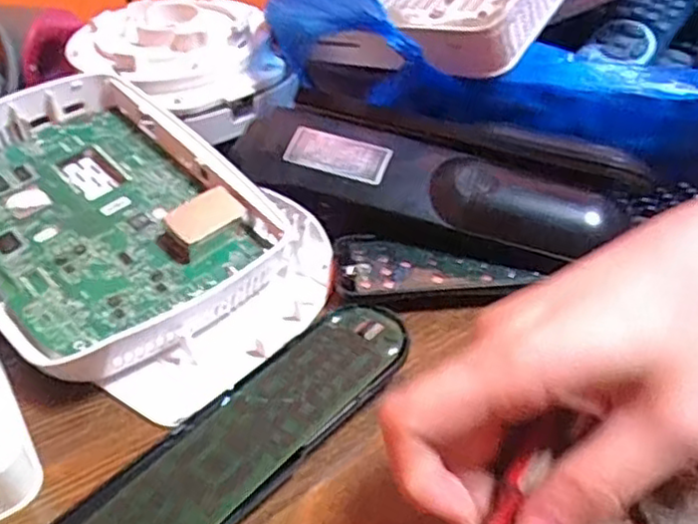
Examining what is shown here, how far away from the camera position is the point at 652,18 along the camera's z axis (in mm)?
470

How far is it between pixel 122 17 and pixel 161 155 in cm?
14.3

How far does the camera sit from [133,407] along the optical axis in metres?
0.297

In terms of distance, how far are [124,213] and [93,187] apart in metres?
0.038

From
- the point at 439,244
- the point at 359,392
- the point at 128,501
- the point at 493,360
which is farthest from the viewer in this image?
the point at 439,244

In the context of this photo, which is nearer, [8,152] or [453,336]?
[453,336]

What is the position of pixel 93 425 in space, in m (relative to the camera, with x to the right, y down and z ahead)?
(-0.111, 0.071, 0.291)

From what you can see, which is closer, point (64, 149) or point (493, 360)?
point (493, 360)

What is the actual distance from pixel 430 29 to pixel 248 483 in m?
0.258

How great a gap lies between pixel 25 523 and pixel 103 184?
189 mm

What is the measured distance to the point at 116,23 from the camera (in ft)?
1.524

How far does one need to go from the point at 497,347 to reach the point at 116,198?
0.804 feet

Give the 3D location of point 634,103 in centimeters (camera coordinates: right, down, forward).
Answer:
(15.3, -8.5, 37.9)

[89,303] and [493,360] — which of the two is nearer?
[493,360]

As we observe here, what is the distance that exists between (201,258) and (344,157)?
0.093m

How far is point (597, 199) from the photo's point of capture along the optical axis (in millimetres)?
348

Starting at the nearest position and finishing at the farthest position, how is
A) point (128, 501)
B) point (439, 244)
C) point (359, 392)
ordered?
1. point (128, 501)
2. point (359, 392)
3. point (439, 244)

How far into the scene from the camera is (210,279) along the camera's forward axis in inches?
13.24

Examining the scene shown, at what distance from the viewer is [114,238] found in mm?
343

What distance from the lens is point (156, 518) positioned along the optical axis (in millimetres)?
246

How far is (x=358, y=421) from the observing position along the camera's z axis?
295mm

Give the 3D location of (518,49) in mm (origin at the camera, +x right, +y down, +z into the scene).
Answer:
(92, -117, 384)

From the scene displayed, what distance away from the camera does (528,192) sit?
13.88 inches
